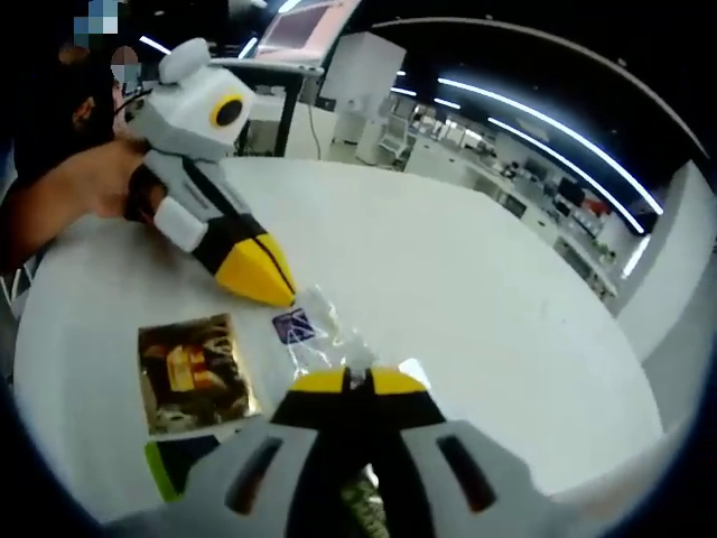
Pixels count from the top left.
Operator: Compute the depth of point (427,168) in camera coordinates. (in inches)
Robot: The camera is 99.4 inches from point (427,168).
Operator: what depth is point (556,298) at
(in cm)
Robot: 33.5 centimeters, roughly.
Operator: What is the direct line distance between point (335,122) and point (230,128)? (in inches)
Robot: Around 74.5 inches.
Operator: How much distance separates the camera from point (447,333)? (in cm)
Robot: The camera is 17.8 centimeters from point (447,333).
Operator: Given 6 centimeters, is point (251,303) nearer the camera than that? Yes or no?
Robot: no
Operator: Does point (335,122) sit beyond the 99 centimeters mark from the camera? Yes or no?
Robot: yes
